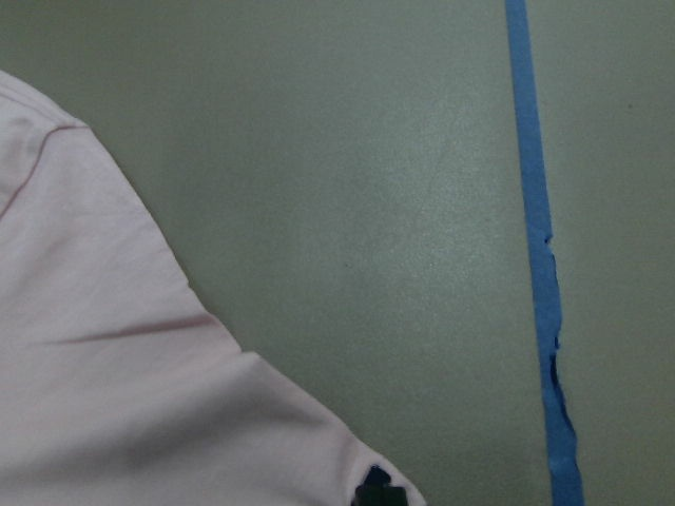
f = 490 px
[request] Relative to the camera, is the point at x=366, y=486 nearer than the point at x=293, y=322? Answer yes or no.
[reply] Yes
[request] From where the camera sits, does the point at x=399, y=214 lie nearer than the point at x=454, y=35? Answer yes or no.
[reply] Yes
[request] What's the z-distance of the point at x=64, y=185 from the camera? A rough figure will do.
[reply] ~21 centimeters
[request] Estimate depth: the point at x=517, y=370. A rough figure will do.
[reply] ~17 centimeters
